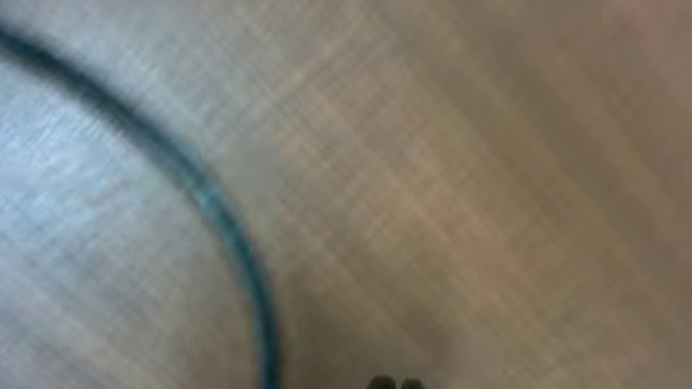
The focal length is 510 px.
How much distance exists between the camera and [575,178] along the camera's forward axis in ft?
0.518

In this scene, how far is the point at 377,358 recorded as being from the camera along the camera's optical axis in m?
0.134

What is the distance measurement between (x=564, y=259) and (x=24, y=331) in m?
0.143

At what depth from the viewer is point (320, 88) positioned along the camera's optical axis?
13.9cm

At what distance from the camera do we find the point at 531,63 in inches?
6.22

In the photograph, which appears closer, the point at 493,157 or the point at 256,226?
the point at 256,226

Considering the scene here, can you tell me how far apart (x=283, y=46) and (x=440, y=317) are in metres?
0.085

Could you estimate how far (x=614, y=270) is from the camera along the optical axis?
0.519ft

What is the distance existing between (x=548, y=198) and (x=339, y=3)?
85 mm

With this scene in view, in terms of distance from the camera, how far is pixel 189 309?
12.3 centimetres

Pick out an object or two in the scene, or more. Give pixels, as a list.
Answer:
- curved cord [239,254]

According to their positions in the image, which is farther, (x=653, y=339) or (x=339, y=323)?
(x=653, y=339)

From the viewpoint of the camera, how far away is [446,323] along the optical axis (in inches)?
5.52

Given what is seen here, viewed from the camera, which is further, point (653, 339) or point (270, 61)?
point (653, 339)

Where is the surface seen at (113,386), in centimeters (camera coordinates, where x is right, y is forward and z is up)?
(-5.2, 11.7, -4.3)

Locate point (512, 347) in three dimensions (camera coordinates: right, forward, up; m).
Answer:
(0.050, 0.145, -0.046)

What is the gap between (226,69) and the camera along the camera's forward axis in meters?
0.132

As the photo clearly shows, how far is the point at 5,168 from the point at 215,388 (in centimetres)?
6.7
